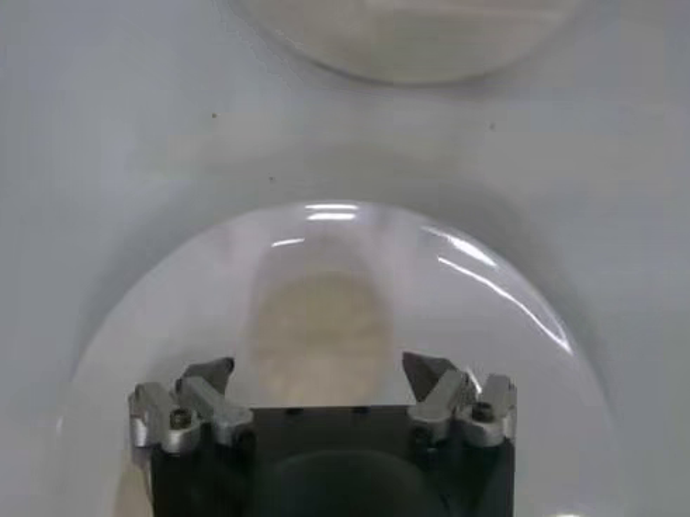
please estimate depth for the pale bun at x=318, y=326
28.2 centimetres

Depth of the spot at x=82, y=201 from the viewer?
29.1 centimetres

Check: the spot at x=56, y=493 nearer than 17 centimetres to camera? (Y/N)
N

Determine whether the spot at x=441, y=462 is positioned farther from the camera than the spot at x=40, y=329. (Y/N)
N

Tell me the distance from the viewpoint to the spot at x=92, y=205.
29.1 centimetres

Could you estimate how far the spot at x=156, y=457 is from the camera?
14.5 centimetres

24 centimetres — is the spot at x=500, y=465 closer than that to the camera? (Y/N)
Y

